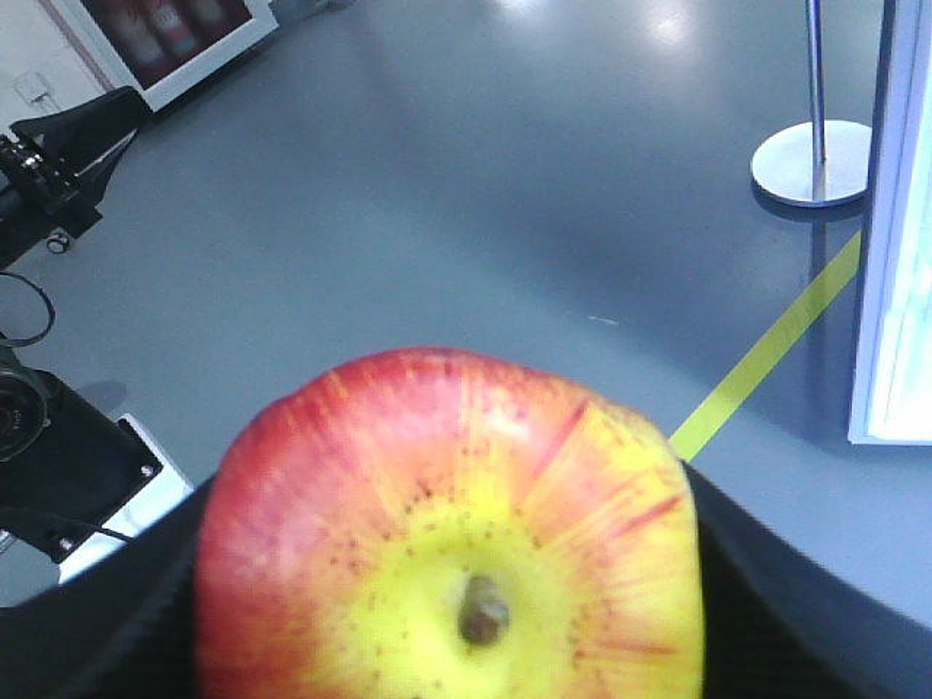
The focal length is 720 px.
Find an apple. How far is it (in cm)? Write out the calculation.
Position in the image: (441, 523)
Opposite edges: (203, 523), (695, 523)
Size in pixels = 695 - 203 = 492 px
Physical size: about 6.0 cm
Depth = focal length * physical size / size in pixels = 720 * 6.0 / 492 = 8.8 cm
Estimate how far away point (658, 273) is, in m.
1.59
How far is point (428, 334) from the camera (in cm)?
168.6
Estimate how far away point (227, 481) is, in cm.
8.8
